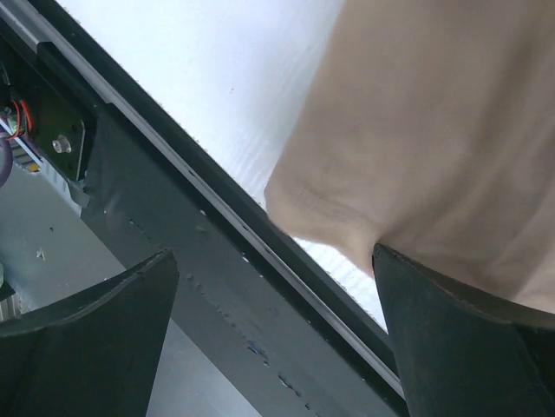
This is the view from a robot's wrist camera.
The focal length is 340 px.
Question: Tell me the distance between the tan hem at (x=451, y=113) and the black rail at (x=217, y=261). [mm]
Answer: roughly 160 millimetres

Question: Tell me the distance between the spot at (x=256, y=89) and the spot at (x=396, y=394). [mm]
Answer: roughly 189 millimetres

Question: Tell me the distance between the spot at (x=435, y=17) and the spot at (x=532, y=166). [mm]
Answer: roughly 59 millimetres

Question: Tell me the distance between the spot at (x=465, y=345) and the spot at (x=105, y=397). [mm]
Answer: roughly 90 millimetres

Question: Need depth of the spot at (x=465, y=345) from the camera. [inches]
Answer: roughly 3.0 inches

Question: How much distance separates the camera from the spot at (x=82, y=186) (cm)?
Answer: roughly 26.7 centimetres

